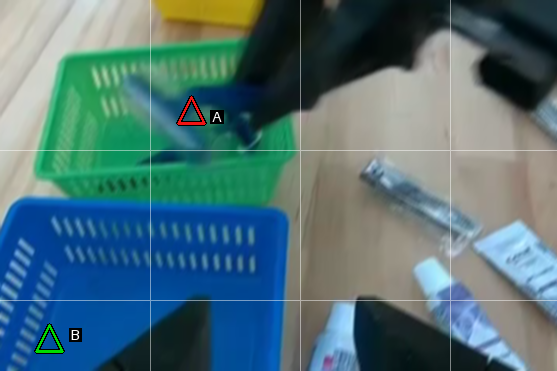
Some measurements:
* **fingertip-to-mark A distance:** 96mm.
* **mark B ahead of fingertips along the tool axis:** 157mm.
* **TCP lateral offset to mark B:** 121mm left.
